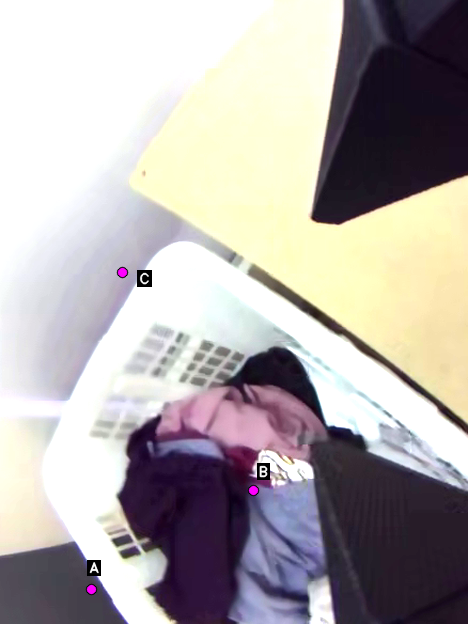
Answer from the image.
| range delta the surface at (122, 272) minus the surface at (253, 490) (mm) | 224 |
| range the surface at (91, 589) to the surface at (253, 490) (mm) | 800 |
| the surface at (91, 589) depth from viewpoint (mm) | 774 |
